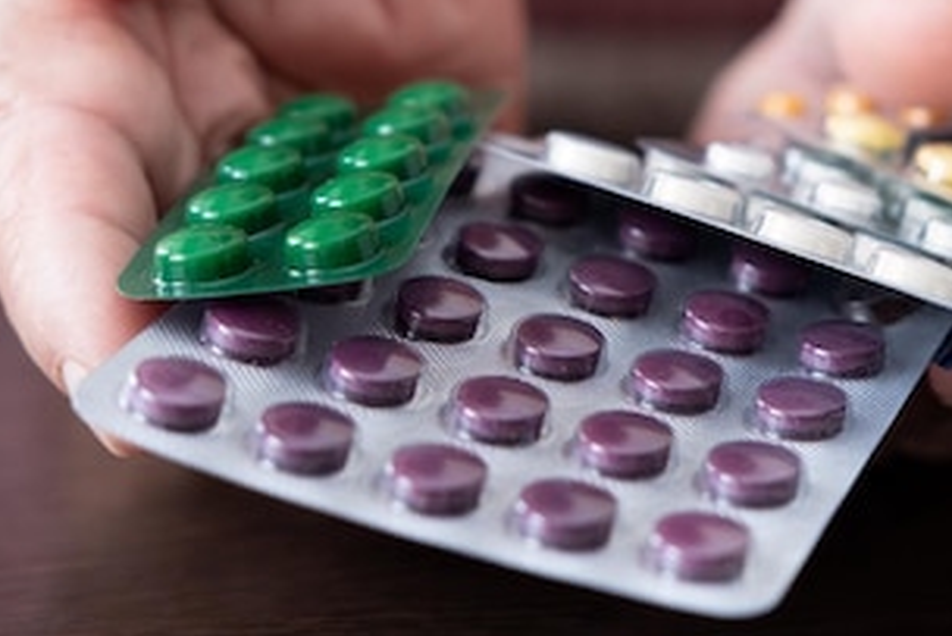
* **the green capsule blister pack at (314, 195) depth (from camera) (centimeters):** 33.8
* **the blister pack at (950, 264) depth (from camera) (centimeters):** 33.9
* **the spot at pixel (850, 358) depth (from camera) (centimeters):** 33.0
